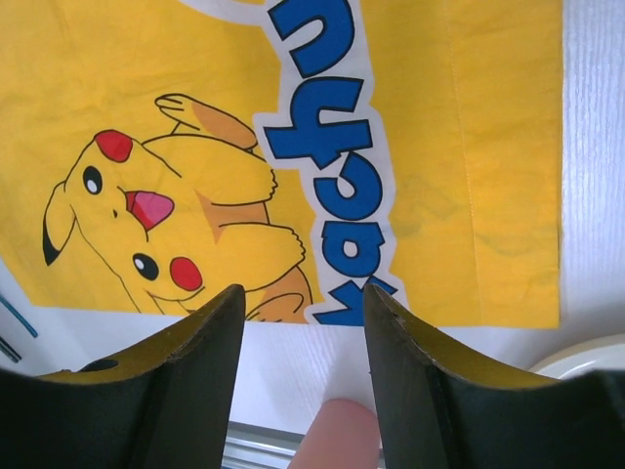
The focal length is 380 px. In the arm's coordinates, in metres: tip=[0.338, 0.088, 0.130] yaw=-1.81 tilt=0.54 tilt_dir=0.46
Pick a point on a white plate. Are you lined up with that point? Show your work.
White plate: at (600, 354)
Spot straight below the gripper: (368, 195)
Gap right in the picture ≈ 0.148 m
Gap up in the picture ≈ -0.073 m
Picture right, in the arm's axes = (cos(yaw), sin(yaw)) = (cos(-1.81), sin(-1.81)) = (-0.237, -0.972)
Picture up, in the arm's axes = (-sin(yaw), cos(yaw)) = (0.972, -0.237)
Move = gap right * picture right + gap up * picture up = 0.148 * (-0.237, -0.972) + (-0.073) * (0.972, -0.237) = (-0.106, -0.127) m
Goal = tip + move = (0.338, 0.088) + (-0.106, -0.127) = (0.232, -0.039) m
Length of the move = sqrt((-0.106)^2 + (-0.127)^2) = 0.165 m
Lined up (within 0.02 m)? 0.165 >= 0.02, so no
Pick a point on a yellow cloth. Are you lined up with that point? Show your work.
Yellow cloth: at (186, 214)
Spot straight below the gripper: (368, 195)
Gap right in the picture ≈ -0.145 m
Gap up in the picture ≈ -0.037 m
Picture right, in the arm's axes = (cos(yaw), sin(yaw)) = (cos(-1.81), sin(-1.81)) = (-0.237, -0.972)
Picture up, in the arm's axes = (-sin(yaw), cos(yaw)) = (0.972, -0.237)
Move = gap right * picture right + gap up * picture up = -0.145 * (-0.237, -0.972) + (-0.037) * (0.972, -0.237) = (-0.002, 0.150) m
Goal = tip + move = (0.338, 0.088) + (-0.002, 0.150) = (0.336, 0.238) m
Length of the move = sqrt((-0.002)^2 + 0.150^2) = 0.150 m
Lined up (within 0.02 m)? 0.150 >= 0.02, so no
